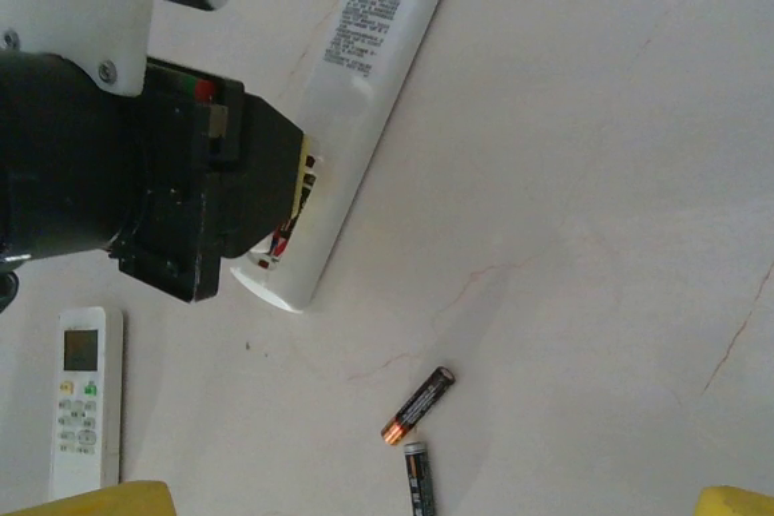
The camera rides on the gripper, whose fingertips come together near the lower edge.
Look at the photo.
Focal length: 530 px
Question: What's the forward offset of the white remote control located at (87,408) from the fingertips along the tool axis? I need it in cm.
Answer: 19.9 centimeters

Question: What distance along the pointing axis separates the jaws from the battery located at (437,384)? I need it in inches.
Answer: 4.9 inches

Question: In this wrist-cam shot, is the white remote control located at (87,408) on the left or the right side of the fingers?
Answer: Left

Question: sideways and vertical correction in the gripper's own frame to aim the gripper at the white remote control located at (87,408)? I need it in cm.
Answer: Left 21.7 centimeters; down 12.6 centimeters

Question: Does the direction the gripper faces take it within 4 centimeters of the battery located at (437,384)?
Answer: No

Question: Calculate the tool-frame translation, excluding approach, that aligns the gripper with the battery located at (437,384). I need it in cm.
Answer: Right 0.3 centimeters; down 5.6 centimeters

